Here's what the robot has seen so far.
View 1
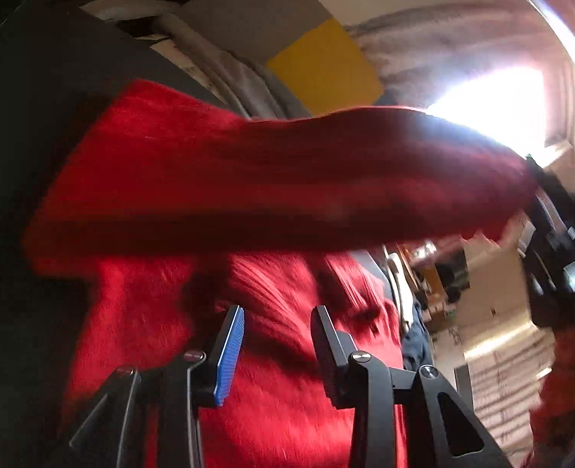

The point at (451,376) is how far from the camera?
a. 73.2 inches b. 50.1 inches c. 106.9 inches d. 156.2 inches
a
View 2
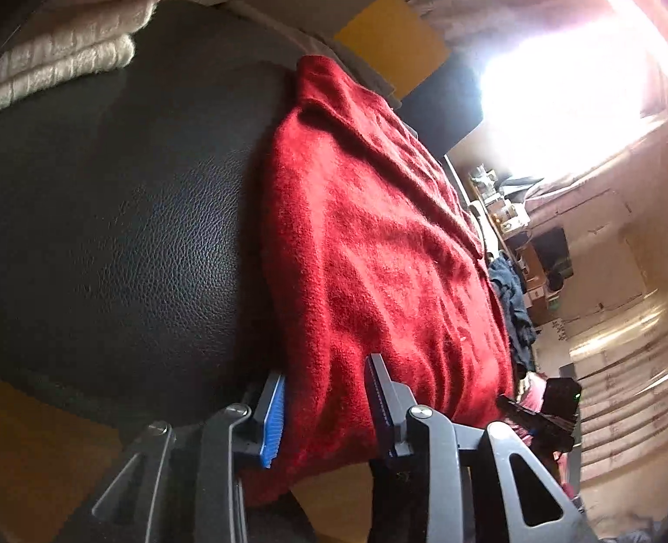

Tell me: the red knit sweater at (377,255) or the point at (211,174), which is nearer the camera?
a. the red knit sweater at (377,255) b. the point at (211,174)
b
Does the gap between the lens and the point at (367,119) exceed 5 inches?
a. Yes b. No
a
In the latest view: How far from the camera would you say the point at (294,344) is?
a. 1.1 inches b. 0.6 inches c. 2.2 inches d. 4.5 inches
d
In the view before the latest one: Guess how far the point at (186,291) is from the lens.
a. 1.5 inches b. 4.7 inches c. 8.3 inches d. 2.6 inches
b
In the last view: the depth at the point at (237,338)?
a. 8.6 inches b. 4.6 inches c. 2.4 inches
b
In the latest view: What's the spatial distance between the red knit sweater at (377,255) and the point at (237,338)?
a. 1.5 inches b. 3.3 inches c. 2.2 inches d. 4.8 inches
d
